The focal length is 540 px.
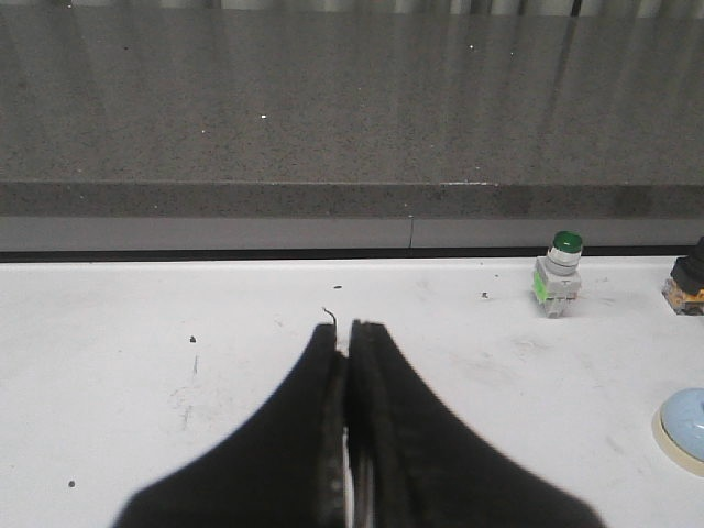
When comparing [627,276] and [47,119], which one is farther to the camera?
[47,119]

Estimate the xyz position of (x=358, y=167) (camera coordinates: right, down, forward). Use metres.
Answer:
(0.005, -0.072, 0.543)

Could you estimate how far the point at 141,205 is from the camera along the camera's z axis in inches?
20.61

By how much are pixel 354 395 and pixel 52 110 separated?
65.7 cm

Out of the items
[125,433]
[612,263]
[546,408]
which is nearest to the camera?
[125,433]

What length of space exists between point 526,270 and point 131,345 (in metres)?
0.390

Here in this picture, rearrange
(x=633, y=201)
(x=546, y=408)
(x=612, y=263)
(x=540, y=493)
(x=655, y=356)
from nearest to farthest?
(x=540, y=493), (x=546, y=408), (x=655, y=356), (x=633, y=201), (x=612, y=263)

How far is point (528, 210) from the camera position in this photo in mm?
542

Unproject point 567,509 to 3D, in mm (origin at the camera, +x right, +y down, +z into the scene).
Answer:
(23, 29, 59)

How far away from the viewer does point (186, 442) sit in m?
0.397

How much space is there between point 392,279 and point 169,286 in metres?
0.221

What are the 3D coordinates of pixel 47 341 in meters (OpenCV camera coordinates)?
(-0.264, 0.088, 0.471)

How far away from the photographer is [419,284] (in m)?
0.547

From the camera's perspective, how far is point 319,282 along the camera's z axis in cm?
54.5

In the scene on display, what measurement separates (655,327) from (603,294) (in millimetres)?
54

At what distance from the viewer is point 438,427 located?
0.078m

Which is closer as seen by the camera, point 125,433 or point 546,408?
point 125,433

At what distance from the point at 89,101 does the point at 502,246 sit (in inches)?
20.21

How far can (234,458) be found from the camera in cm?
6.8

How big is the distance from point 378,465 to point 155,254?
53.7 centimetres

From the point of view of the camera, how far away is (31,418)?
0.409 metres

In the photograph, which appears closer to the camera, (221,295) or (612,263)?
(221,295)

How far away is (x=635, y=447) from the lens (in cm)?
40.3
